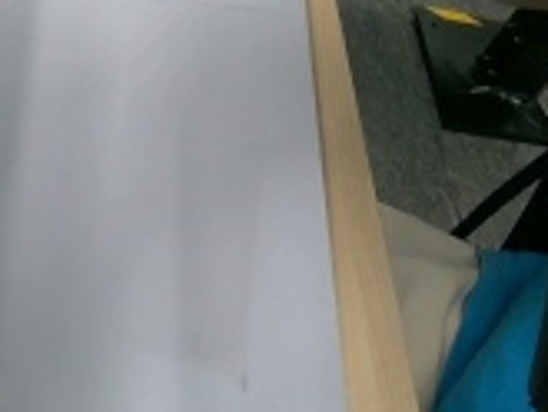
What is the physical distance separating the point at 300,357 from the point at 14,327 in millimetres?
104

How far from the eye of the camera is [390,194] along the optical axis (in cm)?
120.8

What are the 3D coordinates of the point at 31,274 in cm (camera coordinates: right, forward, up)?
(-8.8, 25.2, -2.5)

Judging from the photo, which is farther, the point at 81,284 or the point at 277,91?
the point at 277,91

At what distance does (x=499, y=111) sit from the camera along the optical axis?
4.539 feet

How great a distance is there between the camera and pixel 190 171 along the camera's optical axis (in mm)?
305

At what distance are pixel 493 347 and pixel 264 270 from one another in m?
0.14

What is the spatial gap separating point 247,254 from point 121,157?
0.07 m

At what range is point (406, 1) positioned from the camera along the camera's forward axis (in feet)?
5.01

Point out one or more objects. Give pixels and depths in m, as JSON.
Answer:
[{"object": "wooden tabletop", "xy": [376, 370], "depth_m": 0.291}]

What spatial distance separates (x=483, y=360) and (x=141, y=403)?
0.19 meters

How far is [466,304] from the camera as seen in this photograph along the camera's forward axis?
0.41 metres

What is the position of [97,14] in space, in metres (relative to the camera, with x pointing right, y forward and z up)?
(-0.086, 0.343, 0.093)

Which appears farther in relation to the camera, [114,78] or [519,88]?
[519,88]

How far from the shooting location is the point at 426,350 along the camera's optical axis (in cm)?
39.2

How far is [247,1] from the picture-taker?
1.251 ft

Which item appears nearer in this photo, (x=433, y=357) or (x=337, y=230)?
(x=337, y=230)

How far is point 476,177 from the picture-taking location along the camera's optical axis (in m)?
1.29
